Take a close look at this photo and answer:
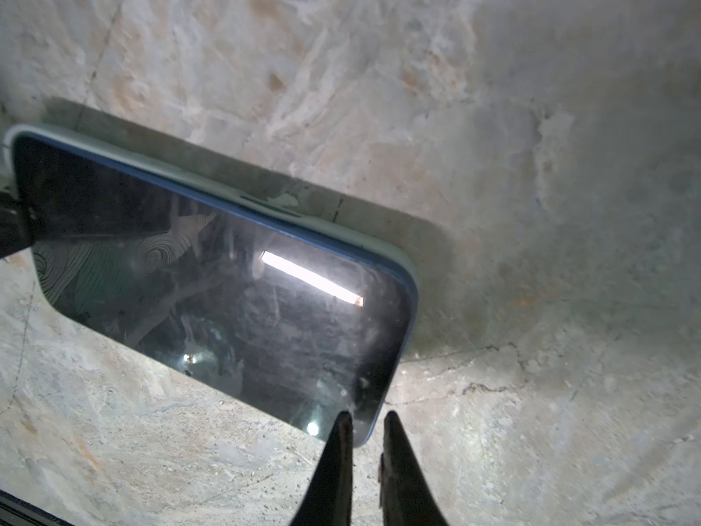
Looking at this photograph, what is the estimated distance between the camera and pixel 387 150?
8.6 cm

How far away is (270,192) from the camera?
0.101 metres

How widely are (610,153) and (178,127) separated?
5.04 inches

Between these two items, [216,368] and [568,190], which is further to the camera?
[216,368]

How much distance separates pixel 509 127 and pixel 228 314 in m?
0.102

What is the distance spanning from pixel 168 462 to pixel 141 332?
10.1 cm

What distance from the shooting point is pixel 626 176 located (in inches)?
2.89

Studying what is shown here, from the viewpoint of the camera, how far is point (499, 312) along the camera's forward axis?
3.73 inches

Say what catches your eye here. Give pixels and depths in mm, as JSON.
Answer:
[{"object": "pale grey phone case", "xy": [206, 187], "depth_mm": 97}]

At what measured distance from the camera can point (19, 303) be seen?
157 mm

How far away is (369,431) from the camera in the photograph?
10.3 centimetres

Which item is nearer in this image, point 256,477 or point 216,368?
point 216,368

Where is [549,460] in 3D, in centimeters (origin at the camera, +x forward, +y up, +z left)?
(11.0, -7.1, -7.6)

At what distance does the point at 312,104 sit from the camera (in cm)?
8.7

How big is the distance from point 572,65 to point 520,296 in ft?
0.196

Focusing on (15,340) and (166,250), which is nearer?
(166,250)

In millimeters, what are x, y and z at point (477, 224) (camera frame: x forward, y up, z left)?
(87, 11, -38)

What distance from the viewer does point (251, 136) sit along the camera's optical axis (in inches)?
3.76
